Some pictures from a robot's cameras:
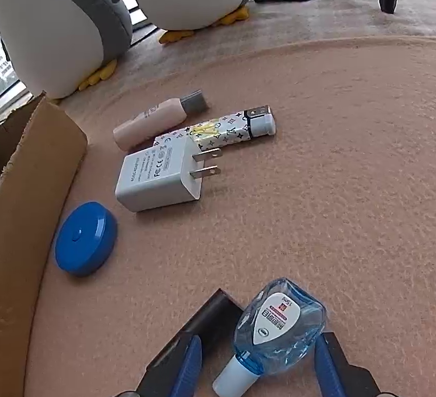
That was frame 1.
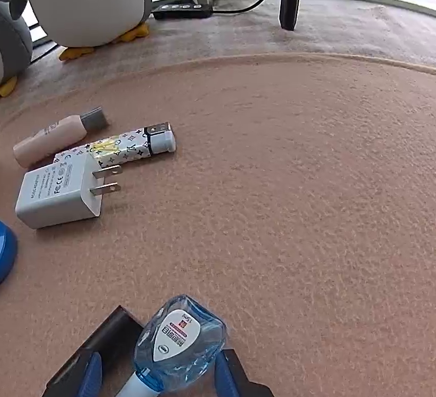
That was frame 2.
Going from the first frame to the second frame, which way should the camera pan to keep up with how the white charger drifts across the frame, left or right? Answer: left
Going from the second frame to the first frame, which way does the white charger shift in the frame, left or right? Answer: right
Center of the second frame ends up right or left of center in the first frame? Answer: right
